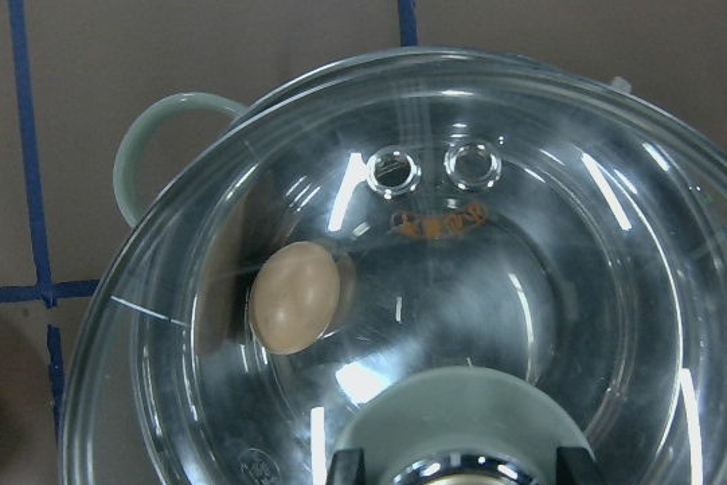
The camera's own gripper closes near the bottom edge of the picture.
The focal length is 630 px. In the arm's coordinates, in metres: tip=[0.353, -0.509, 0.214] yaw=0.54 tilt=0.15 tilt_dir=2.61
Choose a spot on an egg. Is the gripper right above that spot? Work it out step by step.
Egg: pixel (297, 284)
Where the gripper would land: (458, 482)
Error right in the image ≈ -0.066 m
Error up in the image ≈ 0.050 m
Image right, in the arm's axes = (cos(yaw), sin(yaw)) = (cos(0.54), sin(0.54)) = (0.858, 0.514)
Image up, in the arm's axes = (-sin(yaw), cos(yaw)) = (-0.514, 0.858)
Move = error right * image right + error up * image up = -0.066 * (0.858, 0.514) + 0.050 * (-0.514, 0.858) = (-0.082, 0.009) m
Goal = tip + move = (0.353, -0.509) + (-0.082, 0.009) = (0.271, -0.500) m
Distance to move = sqrt((-0.082)^2 + 0.009^2) = 0.082 m
Lined up (within 0.02 m)? 0.082 >= 0.02, so no
